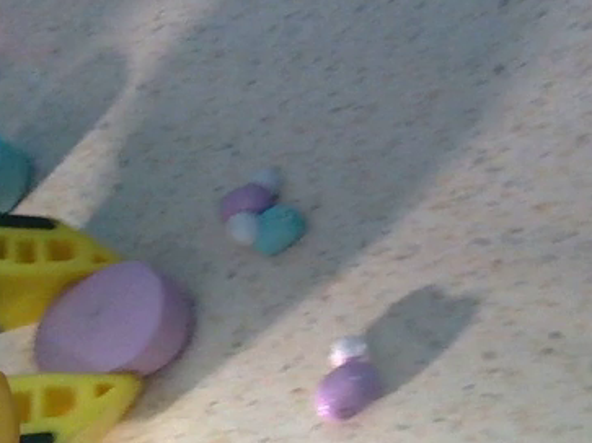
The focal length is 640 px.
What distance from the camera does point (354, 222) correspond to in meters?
0.239

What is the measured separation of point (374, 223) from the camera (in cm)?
23.6

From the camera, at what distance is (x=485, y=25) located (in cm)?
24.4

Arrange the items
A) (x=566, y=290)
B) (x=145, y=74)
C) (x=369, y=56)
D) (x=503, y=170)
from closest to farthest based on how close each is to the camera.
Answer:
(x=566, y=290)
(x=503, y=170)
(x=369, y=56)
(x=145, y=74)

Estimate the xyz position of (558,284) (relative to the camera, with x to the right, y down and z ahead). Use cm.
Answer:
(8.3, 2.0, 20.1)

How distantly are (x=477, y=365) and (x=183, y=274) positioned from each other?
0.398ft

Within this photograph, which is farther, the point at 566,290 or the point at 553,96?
the point at 553,96

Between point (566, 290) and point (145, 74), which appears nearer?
point (566, 290)

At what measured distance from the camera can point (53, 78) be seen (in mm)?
346

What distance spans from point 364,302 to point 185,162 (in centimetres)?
10.8

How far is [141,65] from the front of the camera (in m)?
0.320

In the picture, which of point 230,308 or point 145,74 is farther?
point 145,74

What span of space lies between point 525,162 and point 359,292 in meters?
0.074

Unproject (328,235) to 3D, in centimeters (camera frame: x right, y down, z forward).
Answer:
(1.2, 0.5, 24.2)

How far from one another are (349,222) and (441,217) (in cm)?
3.5

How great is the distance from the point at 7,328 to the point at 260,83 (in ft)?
0.473

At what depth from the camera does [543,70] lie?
0.227 m

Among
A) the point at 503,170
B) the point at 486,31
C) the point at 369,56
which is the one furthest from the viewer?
the point at 369,56

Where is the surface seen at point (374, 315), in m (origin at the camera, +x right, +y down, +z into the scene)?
(0.027, 0.032, 0.224)

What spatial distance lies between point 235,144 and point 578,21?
0.146 m

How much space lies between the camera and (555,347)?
0.196m

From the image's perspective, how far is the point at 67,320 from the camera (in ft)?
0.802

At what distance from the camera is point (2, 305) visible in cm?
24.7
